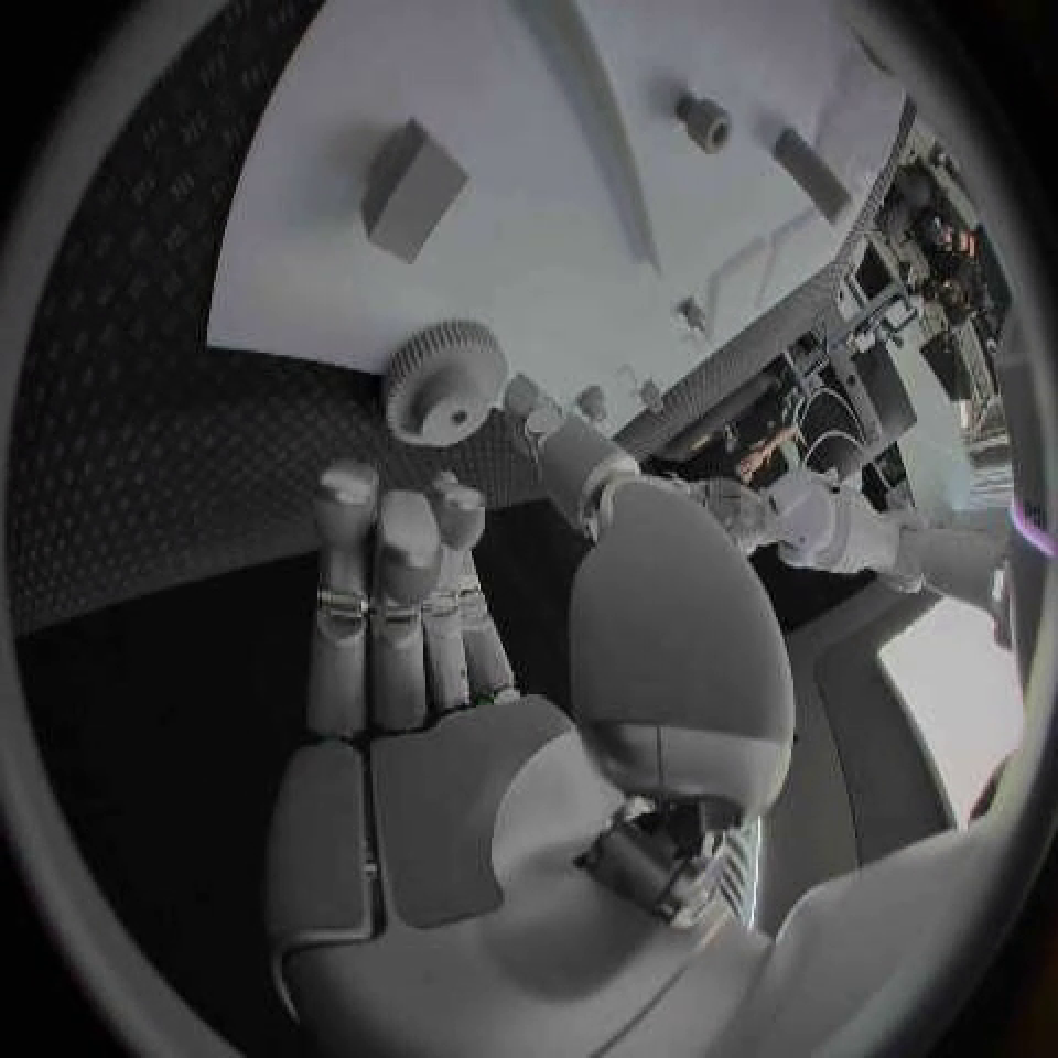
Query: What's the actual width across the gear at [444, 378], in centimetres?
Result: Best guess: 5.9 centimetres.
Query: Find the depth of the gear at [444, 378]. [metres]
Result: Somewhere near 0.115 metres.
